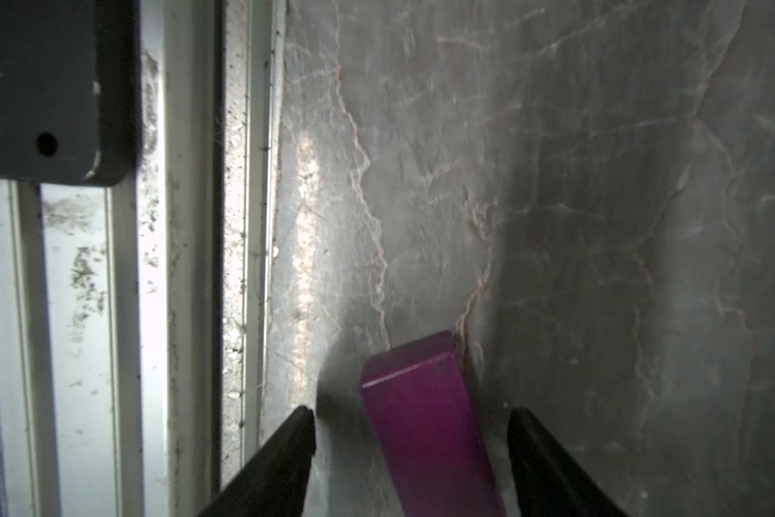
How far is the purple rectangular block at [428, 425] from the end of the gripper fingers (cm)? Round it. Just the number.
1

